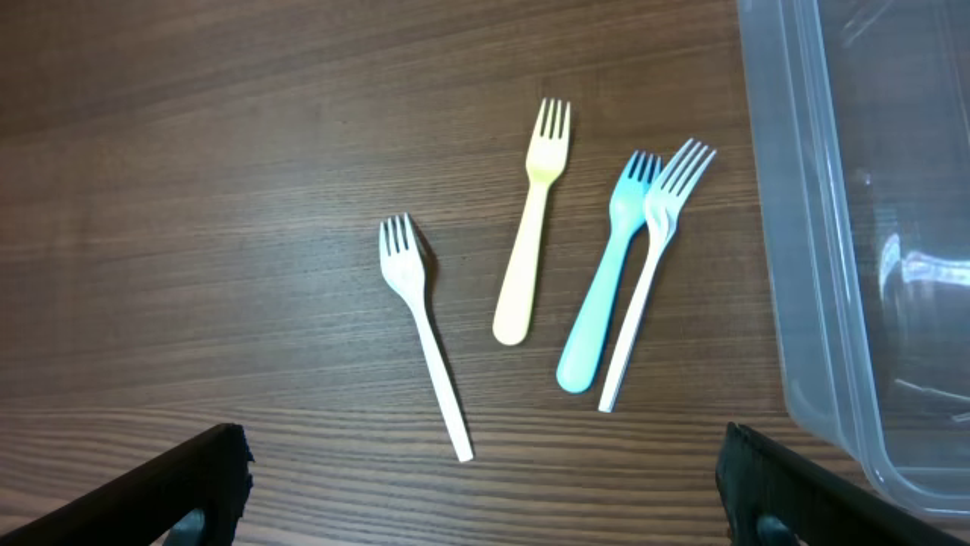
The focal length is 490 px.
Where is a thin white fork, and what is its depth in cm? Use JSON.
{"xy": [402, 266], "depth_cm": 32.2}
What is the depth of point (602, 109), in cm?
32.7
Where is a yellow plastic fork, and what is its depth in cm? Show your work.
Position in the image: (550, 135)
Edges: (504, 342), (559, 100)
Size in pixels = √((559 − 504)² + (342 − 100)²) = 248 px
Real size ≈ 16.5 cm
Depth = focal length × real size / size in pixels = 490 × 16.5 / 248 = 32.6 cm
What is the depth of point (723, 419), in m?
0.288
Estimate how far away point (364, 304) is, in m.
0.339
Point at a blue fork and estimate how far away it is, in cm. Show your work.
Position in the image: (587, 335)
Edges: (570, 391), (646, 153)
Size in pixels = √((646 − 570)² + (391 − 153)²) = 250 px
Real size ≈ 15.9 cm
Depth = focal length × real size / size in pixels = 490 × 15.9 / 250 = 31.2 cm
